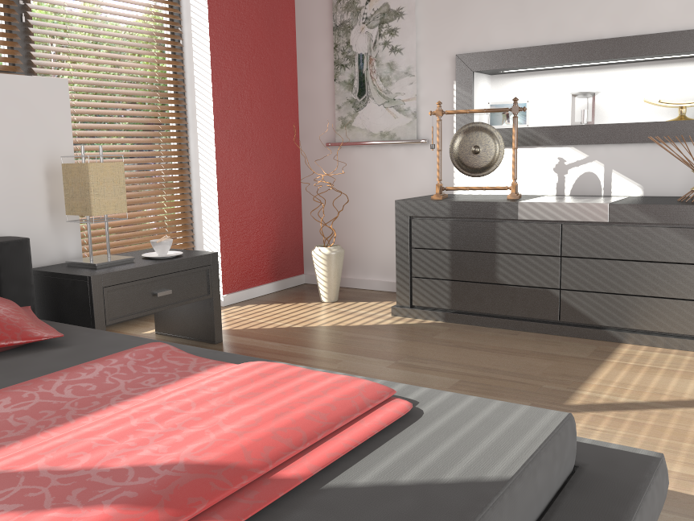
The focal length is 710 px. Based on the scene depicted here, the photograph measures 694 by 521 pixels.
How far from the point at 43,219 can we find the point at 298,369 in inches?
70.7

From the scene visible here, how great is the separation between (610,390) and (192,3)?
2920 millimetres

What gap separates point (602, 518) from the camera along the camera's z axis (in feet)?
4.30

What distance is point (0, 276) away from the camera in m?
2.63

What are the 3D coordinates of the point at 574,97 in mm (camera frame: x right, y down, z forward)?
(1193, -852, 3776)

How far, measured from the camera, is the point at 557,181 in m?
3.77

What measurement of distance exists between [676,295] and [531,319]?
0.65 m

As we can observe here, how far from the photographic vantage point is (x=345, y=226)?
4526 millimetres

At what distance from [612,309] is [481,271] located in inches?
24.5

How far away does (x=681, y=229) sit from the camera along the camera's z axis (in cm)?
297

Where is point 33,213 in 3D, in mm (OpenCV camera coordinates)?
(-1303, -194, 2933)

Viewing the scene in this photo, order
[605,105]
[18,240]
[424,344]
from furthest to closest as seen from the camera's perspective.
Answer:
[605,105]
[424,344]
[18,240]

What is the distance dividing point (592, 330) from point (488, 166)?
97 centimetres

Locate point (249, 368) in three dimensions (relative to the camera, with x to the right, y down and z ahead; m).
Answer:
(-0.23, 0.26, 1.68)

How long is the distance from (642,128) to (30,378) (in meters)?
2.96

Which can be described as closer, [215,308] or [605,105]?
[215,308]

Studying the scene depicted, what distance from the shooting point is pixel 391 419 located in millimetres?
1428

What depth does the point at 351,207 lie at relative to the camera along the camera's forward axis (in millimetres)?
4484

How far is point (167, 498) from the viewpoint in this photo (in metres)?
1.06

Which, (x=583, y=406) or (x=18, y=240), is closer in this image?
(x=583, y=406)

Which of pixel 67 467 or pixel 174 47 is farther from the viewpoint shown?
pixel 174 47

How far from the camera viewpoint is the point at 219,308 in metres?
3.28

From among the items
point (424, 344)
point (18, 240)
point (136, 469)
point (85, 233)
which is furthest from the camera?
point (85, 233)
